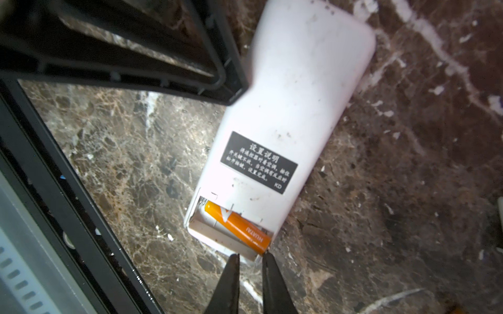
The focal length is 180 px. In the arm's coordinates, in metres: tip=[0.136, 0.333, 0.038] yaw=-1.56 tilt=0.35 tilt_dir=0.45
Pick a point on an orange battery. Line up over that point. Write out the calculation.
Orange battery: at (250, 234)
Going straight down, the gripper lands at: (249, 254)
Gap right in the picture ≈ 0.001 m
Gap up in the picture ≈ 0.013 m
Picture right, in the arm's axes = (cos(yaw), sin(yaw)) = (cos(-1.56), sin(-1.56)) = (0.011, -1.000)
Picture up, in the arm's axes = (-sin(yaw), cos(yaw)) = (1.000, 0.011)
Move = gap right × picture right + gap up × picture up = 0.001 × (0.011, -1.000) + 0.013 × (1.000, 0.011) = (0.013, -0.001) m
Goal = tip + move = (0.136, 0.333) + (0.013, -0.001) = (0.149, 0.332) m
Length of the move = √(0.013² + (-0.001)²) = 0.013 m
Lined up before the move (within 0.02 m)? 0.013 < 0.02, so yes
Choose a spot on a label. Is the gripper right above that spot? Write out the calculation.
Label: at (254, 160)
Going straight down, the gripper lands at: (249, 254)
Gap right in the picture ≈ 0.004 m
Gap up in the picture ≈ 0.051 m
Picture right, in the arm's axes = (cos(yaw), sin(yaw)) = (cos(-1.56), sin(-1.56)) = (0.011, -1.000)
Picture up, in the arm's axes = (-sin(yaw), cos(yaw)) = (1.000, 0.011)
Move = gap right × picture right + gap up × picture up = 0.004 × (0.011, -1.000) + 0.051 × (1.000, 0.011) = (0.051, -0.003) m
Goal = tip + move = (0.136, 0.333) + (0.051, -0.003) = (0.187, 0.330) m
Length of the move = √(0.051² + (-0.003)²) = 0.051 m
Lined up (within 0.02 m)? 0.051 ≥ 0.02, so no
